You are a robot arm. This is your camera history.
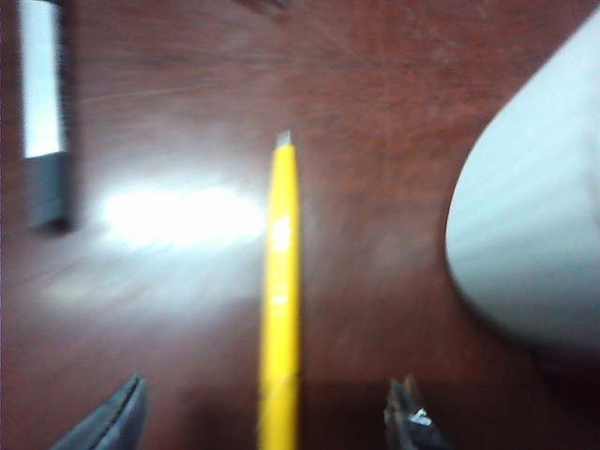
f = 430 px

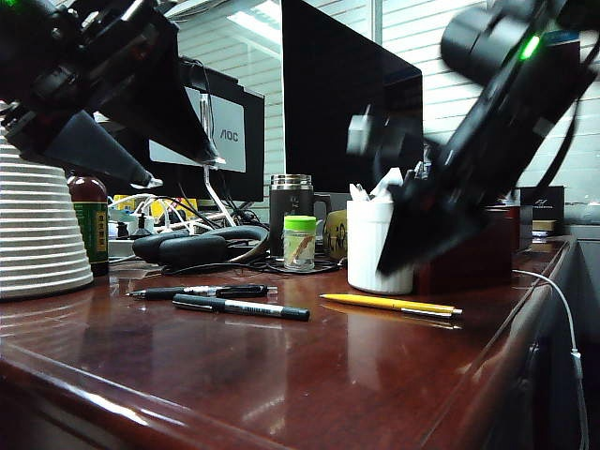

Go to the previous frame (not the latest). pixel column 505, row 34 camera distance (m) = 0.163
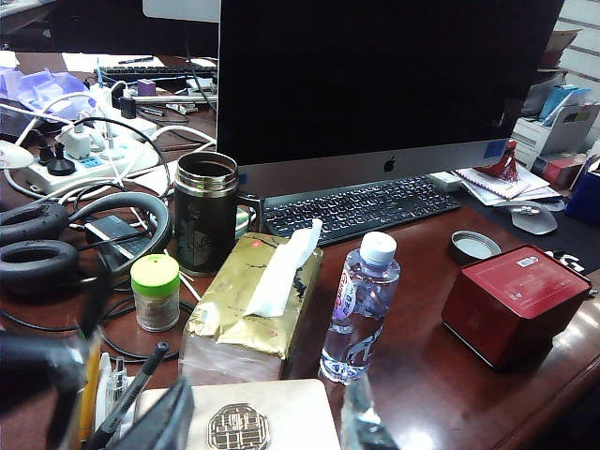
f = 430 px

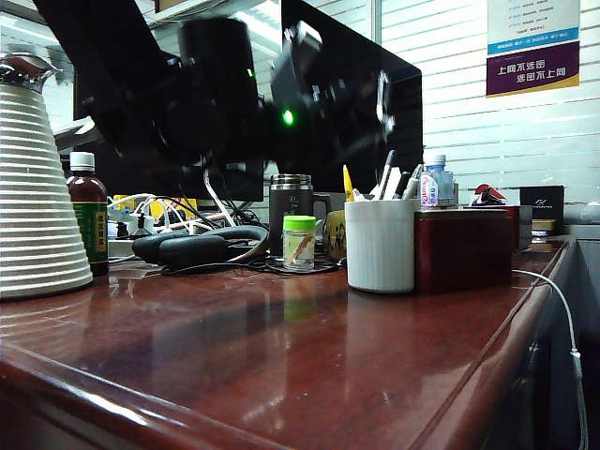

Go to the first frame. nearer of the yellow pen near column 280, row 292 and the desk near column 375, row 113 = yellow pen
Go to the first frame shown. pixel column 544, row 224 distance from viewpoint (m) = 0.083
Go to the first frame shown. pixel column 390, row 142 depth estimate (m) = 0.151
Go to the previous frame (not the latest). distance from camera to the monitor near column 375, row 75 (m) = 0.644
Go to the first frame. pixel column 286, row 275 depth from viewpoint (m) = 0.132
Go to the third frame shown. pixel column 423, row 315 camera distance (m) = 0.602
